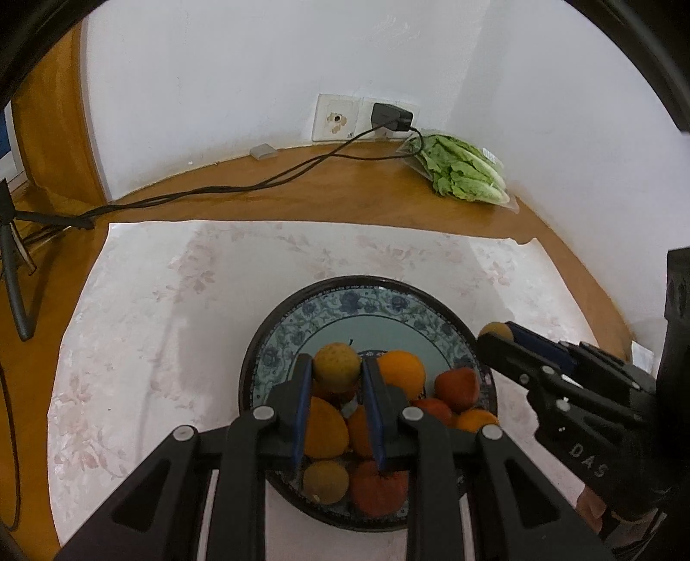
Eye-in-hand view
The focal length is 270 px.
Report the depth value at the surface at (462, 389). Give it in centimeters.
14.6 cm.
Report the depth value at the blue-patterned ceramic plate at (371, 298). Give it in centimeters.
20.2 cm.
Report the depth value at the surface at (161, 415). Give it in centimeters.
12.7 cm.
